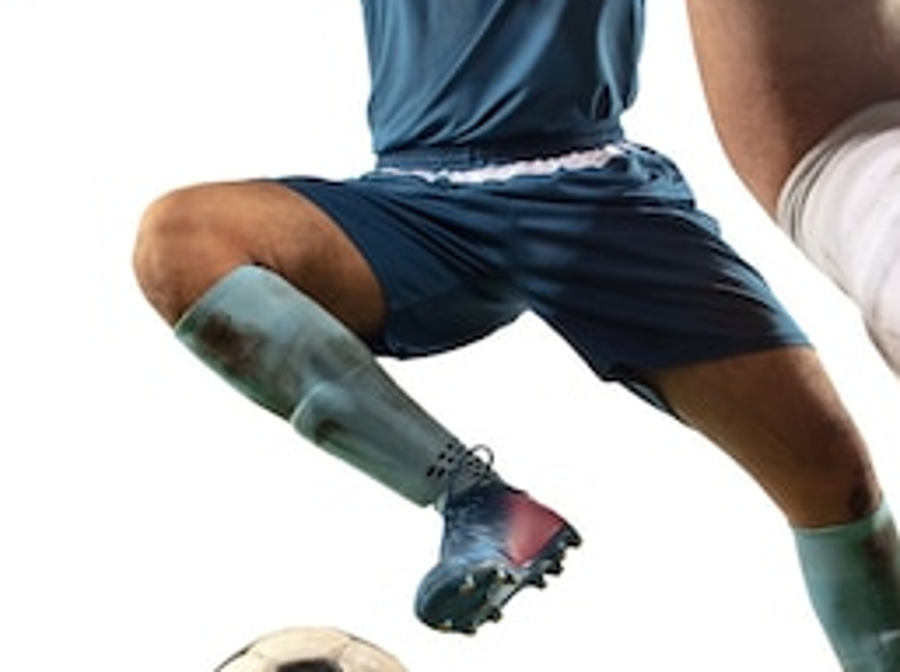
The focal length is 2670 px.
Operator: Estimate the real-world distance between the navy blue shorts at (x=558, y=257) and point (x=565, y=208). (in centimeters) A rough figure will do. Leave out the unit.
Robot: 6
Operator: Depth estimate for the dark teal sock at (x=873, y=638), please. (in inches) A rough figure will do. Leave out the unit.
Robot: 111
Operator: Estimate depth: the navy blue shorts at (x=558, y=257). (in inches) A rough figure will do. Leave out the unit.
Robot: 113
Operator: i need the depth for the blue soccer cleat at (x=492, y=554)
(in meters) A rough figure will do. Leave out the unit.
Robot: 2.50
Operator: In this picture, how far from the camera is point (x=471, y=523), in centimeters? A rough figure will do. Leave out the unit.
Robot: 257
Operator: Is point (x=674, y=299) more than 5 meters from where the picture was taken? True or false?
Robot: false
